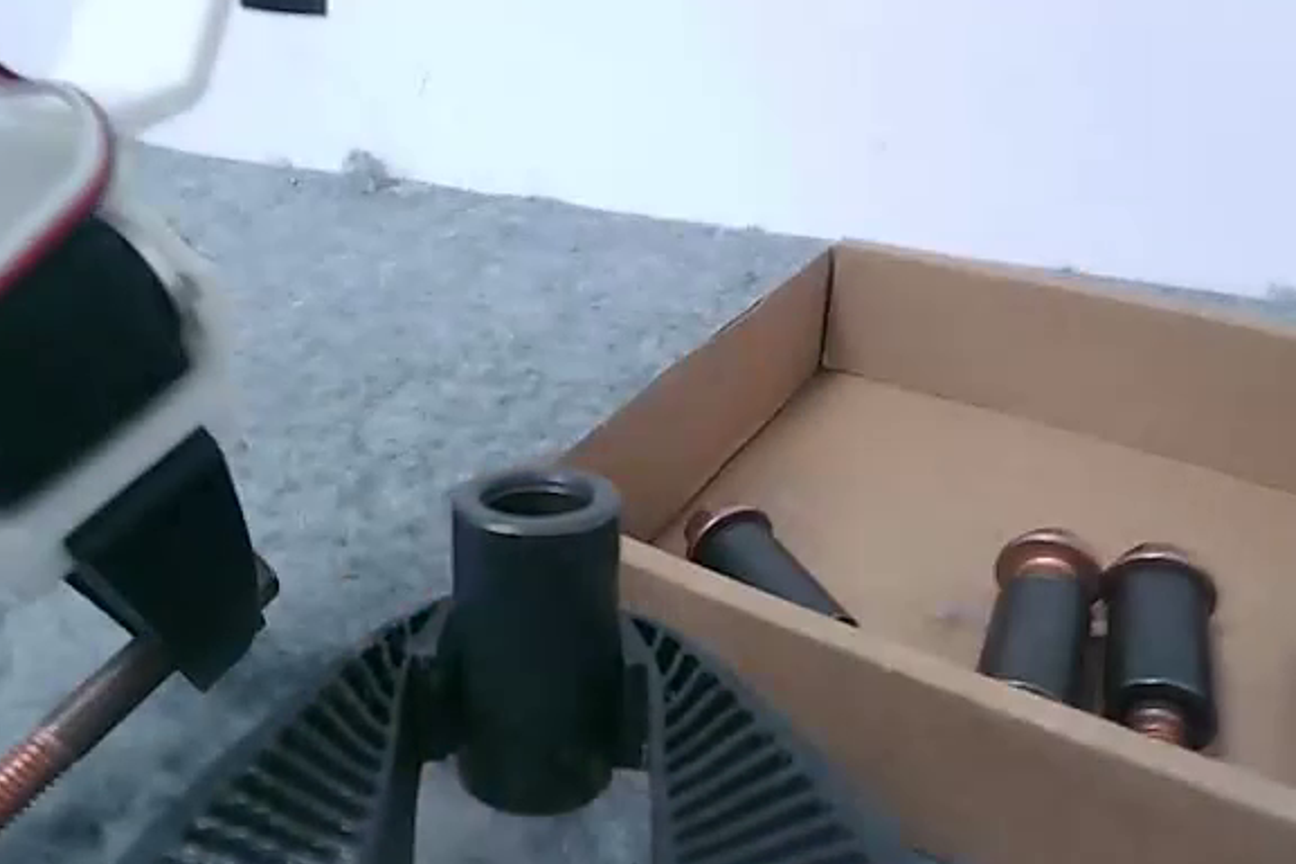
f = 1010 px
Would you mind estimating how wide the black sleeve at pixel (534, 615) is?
20 millimetres
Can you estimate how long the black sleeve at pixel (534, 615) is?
39 millimetres
